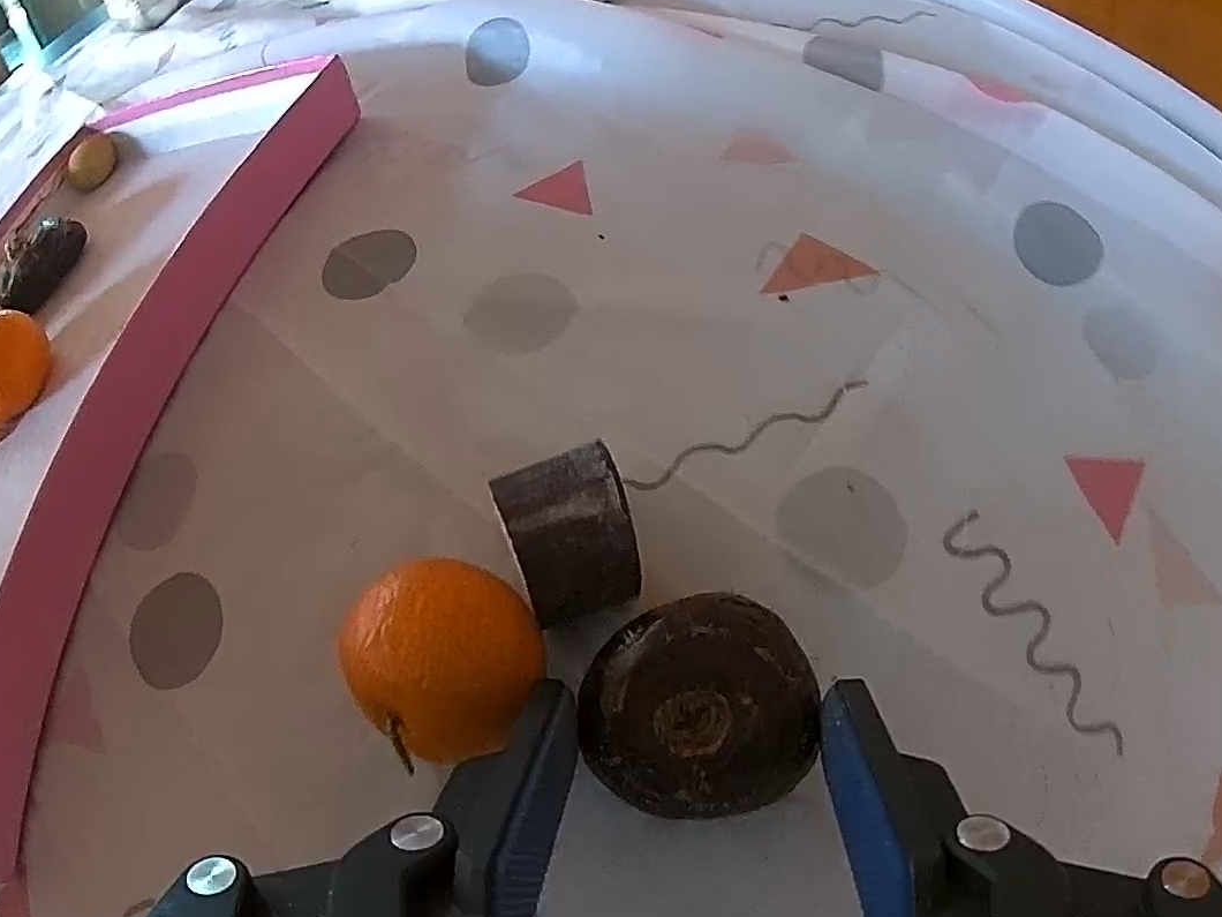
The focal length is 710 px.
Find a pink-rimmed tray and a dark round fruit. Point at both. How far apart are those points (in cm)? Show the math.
Pink-rimmed tray: at (228, 143), depth ≈ 23.1 cm
Dark round fruit: at (702, 700), depth ≈ 11.3 cm
Offset across the image ≈ 28.1 cm
Depth offset = 23.1 - 11.3 = 11.8 cm
Straight-line distance = √(offset across the image² + depth offset²) = √(28.1² + 11.8²) = 30.5 cm
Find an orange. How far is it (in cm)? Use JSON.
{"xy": [439, 648], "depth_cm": 11.4}
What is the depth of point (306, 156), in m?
0.206
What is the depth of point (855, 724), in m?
0.102
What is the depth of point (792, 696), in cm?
11.5
